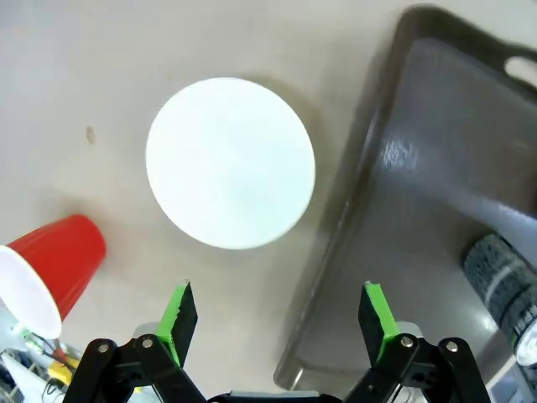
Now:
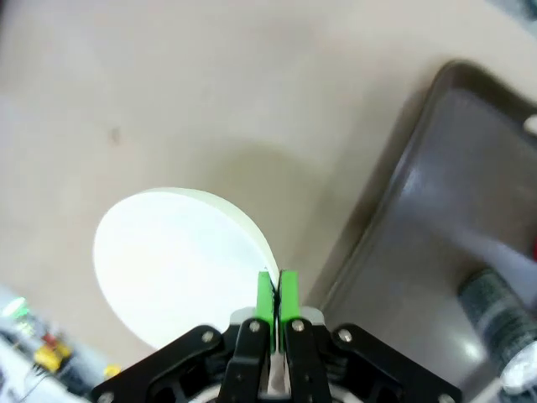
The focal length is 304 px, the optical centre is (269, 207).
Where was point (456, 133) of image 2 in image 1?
[431, 87]
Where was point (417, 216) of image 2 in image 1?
[402, 184]
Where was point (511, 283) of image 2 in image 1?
[519, 246]
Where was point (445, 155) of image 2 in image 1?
[422, 113]
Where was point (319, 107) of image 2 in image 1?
[276, 82]
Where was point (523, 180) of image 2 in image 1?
[515, 130]
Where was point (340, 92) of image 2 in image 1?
[296, 62]
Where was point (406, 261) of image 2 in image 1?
[398, 235]
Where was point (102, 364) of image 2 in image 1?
hidden
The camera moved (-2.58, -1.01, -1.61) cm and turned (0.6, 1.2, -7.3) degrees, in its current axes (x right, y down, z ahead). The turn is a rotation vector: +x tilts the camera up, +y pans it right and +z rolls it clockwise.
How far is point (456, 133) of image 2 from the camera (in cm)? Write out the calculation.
Same point in image 1: (431, 87)
Lens distortion: too large to triangulate
Estimated depth ≈ 20.7 cm
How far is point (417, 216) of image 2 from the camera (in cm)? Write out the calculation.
Same point in image 1: (402, 184)
Lens distortion: too large to triangulate
Estimated depth ≈ 23.6 cm
